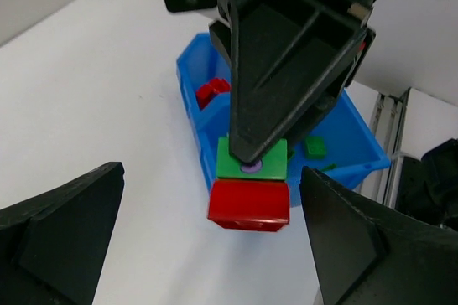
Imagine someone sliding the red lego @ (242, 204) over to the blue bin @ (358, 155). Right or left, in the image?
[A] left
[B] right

B

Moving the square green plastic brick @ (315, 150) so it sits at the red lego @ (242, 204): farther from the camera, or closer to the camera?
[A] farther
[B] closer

B

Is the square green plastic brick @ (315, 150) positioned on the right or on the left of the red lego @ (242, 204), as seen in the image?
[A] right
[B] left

A

